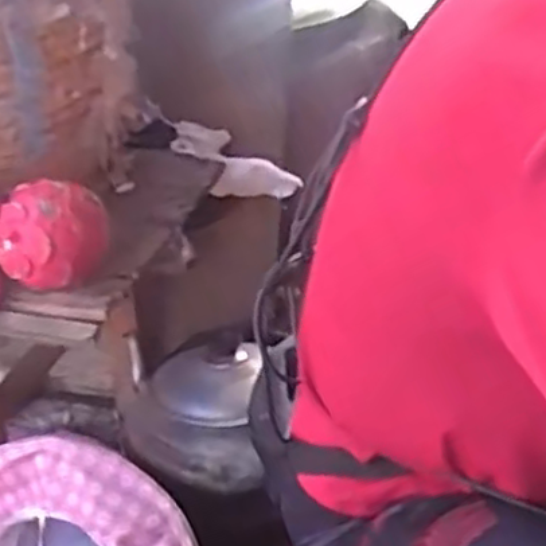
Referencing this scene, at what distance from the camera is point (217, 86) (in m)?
1.33

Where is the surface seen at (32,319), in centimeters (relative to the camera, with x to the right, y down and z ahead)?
(-20.9, 4.1, 77.5)

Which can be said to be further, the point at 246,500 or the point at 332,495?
the point at 246,500

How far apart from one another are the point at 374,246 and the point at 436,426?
5.35 inches

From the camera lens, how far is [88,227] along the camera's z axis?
79.7cm

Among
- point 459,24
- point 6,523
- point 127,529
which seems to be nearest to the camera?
point 459,24

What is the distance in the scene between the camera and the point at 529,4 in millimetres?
512

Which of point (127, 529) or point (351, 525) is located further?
point (127, 529)

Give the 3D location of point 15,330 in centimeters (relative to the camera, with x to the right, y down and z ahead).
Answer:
(-22.4, 5.1, 77.5)

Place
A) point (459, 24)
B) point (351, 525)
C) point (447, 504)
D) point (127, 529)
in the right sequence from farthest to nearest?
point (127, 529) > point (351, 525) > point (447, 504) > point (459, 24)

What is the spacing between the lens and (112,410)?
1.32m

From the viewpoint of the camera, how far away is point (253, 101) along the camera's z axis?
1350 mm

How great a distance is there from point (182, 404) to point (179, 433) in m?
0.04

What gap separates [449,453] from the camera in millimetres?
623

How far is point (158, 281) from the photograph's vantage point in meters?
1.24

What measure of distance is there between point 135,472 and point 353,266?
0.33m

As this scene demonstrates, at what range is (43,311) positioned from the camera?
2.608ft

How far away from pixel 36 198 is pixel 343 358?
0.30m

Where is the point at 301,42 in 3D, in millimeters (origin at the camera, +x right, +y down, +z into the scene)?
(41, -323, 1326)

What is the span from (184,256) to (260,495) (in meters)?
0.35

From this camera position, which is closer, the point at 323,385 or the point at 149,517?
the point at 323,385

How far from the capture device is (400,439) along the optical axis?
0.64 meters

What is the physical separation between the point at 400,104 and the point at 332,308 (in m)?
0.16
